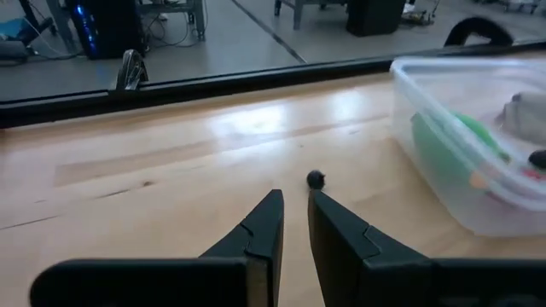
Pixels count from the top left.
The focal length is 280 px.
Which one is farther, camera-wise: pixel (211,115) or pixel (223,30)?
Pixel (223,30)
Would pixel (24,17) be farther from the viewpoint than pixel (199,165)?
Yes
Tell me the distance between the camera and pixel (243,223). No need to be exact.
74 millimeters
